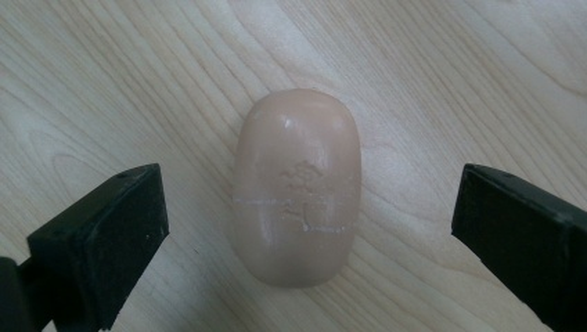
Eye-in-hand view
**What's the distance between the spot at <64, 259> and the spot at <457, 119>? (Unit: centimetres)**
16.3 cm

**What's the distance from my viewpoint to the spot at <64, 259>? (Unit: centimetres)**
5.6 cm

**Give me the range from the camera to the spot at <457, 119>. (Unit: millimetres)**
152 mm

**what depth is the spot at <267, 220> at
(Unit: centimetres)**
12.6 cm

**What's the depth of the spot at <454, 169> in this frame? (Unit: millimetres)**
154 mm

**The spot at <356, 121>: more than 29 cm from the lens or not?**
no

